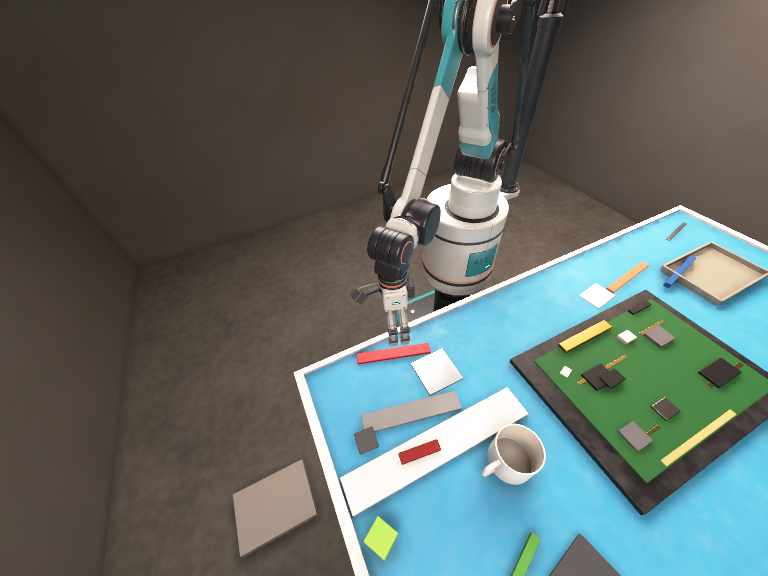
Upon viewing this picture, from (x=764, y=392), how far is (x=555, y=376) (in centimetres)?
49.3

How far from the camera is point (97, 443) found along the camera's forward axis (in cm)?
138.9

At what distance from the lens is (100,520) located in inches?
49.50

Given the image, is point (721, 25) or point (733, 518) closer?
point (733, 518)

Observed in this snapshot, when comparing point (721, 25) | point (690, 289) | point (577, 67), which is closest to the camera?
point (690, 289)

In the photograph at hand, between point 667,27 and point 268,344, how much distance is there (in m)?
3.047

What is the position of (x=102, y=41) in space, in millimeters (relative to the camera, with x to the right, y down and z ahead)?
(-1429, -1252, 1579)

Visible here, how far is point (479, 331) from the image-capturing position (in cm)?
97.1

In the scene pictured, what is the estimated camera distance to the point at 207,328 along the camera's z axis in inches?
76.68

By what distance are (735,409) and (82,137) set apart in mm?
3004

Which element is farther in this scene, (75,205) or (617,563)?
(75,205)

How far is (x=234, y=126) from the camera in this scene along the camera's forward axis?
6.776ft

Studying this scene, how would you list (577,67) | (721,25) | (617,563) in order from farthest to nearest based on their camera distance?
(577,67) → (721,25) → (617,563)

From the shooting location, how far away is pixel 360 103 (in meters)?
2.316

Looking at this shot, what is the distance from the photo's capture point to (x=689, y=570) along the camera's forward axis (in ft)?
1.925

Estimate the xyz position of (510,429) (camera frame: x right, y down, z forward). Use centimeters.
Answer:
(28.9, 32.3, 71.0)

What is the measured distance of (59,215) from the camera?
1730 millimetres

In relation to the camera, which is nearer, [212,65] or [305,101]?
[212,65]

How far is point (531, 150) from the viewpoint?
305.4 centimetres

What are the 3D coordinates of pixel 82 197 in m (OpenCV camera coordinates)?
(-1.900, -0.570, 1.961)

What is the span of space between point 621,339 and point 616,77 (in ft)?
7.537

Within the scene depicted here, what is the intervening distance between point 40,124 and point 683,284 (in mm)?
3051

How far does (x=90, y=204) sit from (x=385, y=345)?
2.278 metres
